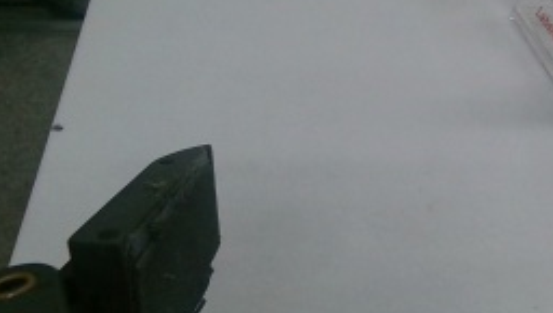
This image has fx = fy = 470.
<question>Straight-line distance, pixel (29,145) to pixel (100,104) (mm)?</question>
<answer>909</answer>
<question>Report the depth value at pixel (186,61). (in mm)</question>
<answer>244</answer>
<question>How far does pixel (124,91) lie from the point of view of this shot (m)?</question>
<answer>0.228</answer>
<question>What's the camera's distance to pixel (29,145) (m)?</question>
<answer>1.029</answer>
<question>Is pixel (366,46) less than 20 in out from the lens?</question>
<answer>Yes.</answer>
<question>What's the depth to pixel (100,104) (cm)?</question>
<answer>22.2</answer>
